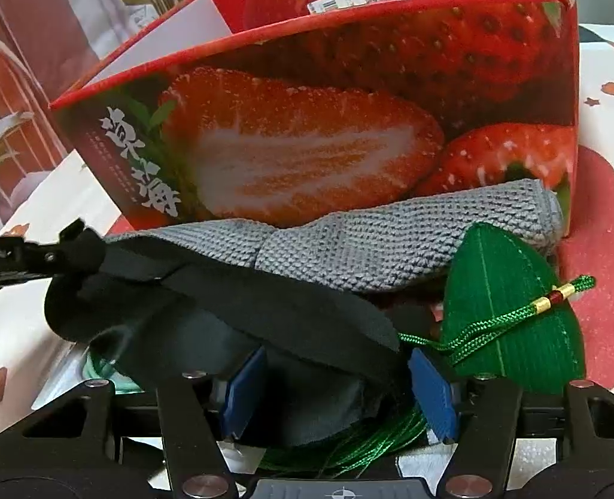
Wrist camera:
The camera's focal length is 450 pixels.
What's the depth to the surface at x=453, y=76?
=> 6.2 in
Estimate how far the surface at x=486, y=129 lies from the surface at x=236, y=124 in the physical scene.
=> 4.7 in
What distance separates the surface at x=486, y=129 from the camera?
=> 6.7 in
Is the gap between the camera and the surface at x=398, y=120 smaller than 10 in? Reply YES or NO.
=> YES
What's the distance to the surface at x=236, y=124 from the camera position?
=> 8.5 in
